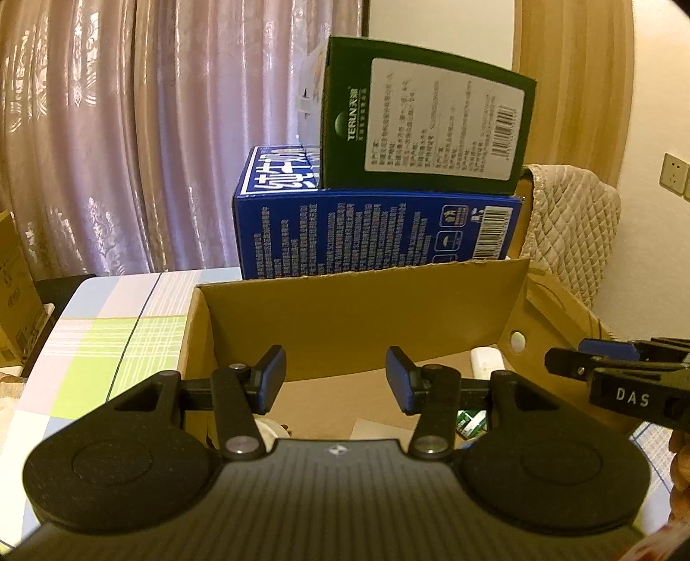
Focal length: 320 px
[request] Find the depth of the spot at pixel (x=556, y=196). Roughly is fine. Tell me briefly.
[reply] Roughly 519 millimetres.
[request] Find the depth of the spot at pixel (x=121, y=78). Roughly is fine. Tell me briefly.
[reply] Roughly 835 millimetres.
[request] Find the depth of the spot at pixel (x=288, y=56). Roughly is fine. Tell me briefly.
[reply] Roughly 980 millimetres.
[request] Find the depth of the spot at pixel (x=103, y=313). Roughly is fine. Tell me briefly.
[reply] Roughly 375 millimetres.
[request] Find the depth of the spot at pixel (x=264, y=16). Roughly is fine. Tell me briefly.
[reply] Roughly 884 millimetres.
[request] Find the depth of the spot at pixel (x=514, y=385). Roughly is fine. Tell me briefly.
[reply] Roughly 82 millimetres.
